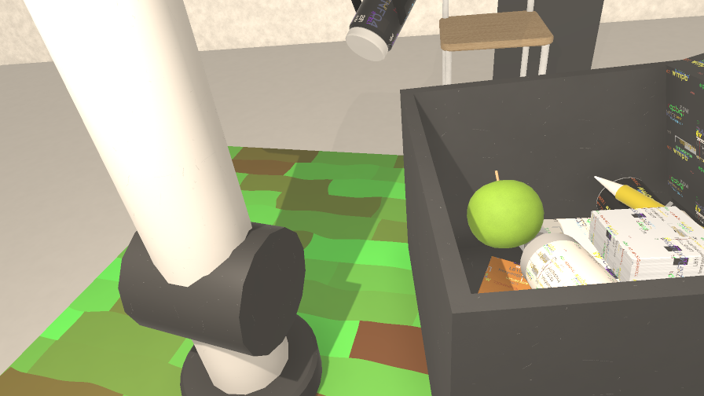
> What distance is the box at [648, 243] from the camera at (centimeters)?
34.8 cm
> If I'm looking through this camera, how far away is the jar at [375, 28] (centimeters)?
66.5 cm
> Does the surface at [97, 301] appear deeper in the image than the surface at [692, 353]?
Yes
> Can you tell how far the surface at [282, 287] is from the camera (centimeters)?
38.4 cm
